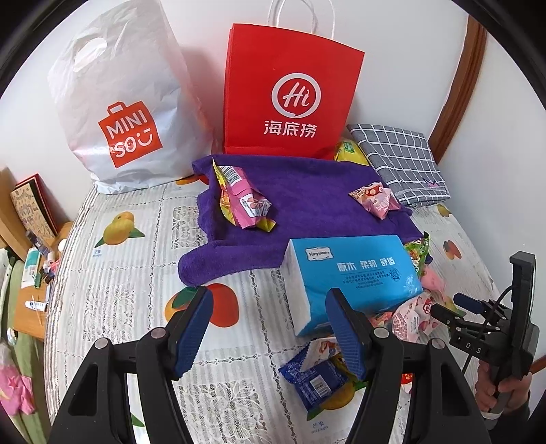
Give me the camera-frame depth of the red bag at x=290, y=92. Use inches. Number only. 11.0
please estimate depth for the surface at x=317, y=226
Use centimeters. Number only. 30.8
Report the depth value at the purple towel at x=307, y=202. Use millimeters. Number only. 342
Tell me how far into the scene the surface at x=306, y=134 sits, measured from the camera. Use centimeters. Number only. 34.7
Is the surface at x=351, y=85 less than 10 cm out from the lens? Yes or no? No
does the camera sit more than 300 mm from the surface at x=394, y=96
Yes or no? Yes
